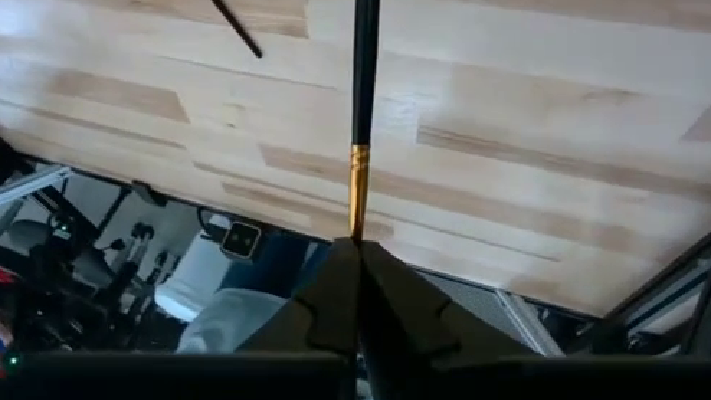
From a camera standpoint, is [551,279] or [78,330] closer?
[551,279]

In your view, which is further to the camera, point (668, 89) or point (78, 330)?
point (78, 330)

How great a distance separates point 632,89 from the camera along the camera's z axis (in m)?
0.28

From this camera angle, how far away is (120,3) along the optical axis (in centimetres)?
34.8

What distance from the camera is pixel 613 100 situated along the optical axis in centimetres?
28.5

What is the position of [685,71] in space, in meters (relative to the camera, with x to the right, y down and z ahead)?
(0.172, -0.068, 0.256)

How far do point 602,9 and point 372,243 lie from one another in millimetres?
211

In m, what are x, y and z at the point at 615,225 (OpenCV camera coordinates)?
(0.202, 0.019, 0.384)

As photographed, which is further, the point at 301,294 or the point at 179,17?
the point at 179,17

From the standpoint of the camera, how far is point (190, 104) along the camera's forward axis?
43.7 centimetres

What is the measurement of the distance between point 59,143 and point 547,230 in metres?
0.64

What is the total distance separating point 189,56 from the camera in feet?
1.24

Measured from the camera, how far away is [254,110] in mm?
411

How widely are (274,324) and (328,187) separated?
0.42m

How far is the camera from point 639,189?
0.34 m

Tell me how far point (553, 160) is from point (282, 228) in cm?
36.3

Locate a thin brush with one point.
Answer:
(360, 78)

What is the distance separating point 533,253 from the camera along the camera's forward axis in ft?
1.51
